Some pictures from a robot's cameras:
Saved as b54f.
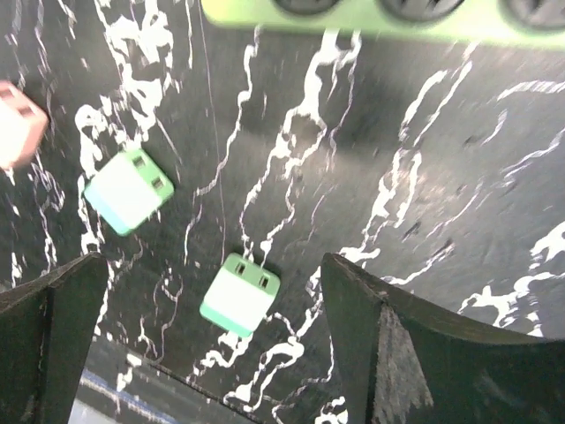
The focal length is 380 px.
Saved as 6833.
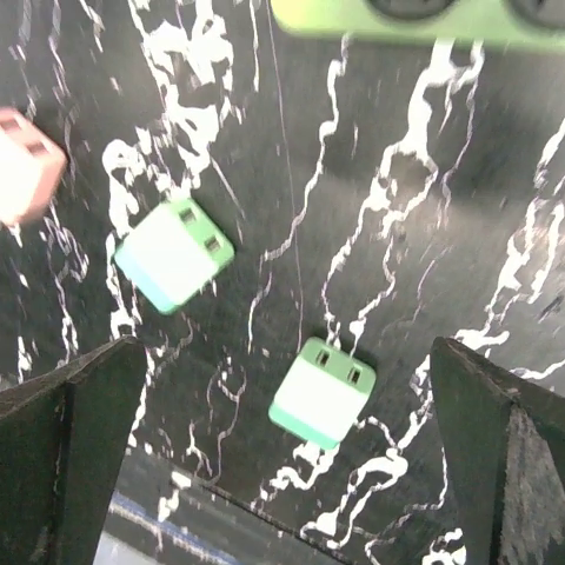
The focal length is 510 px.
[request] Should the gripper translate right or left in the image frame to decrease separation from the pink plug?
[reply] left
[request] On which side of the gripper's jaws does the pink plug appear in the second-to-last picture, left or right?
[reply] left
